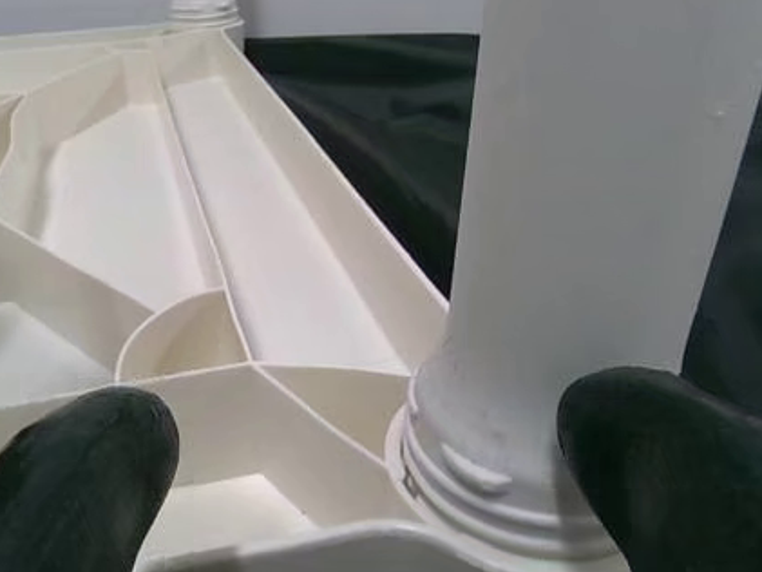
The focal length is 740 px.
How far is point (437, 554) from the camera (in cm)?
11.9
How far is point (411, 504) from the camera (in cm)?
12.7
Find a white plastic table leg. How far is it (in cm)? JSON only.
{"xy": [628, 31], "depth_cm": 8.2}
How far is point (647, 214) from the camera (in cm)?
9.2
